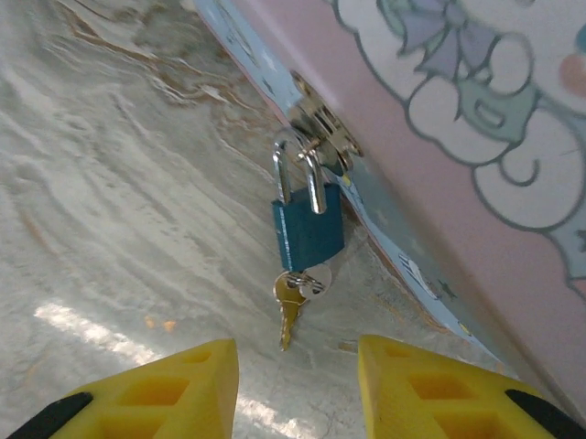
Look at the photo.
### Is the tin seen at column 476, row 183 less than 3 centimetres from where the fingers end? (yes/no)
No.

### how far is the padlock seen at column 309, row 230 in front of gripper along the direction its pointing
Looks like 1.6 inches.

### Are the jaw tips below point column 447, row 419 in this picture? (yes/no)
No.

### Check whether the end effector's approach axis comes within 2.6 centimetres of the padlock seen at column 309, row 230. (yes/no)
Yes.

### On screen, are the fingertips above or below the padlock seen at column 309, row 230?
The fingertips appear below the padlock seen at column 309, row 230 in the photo.

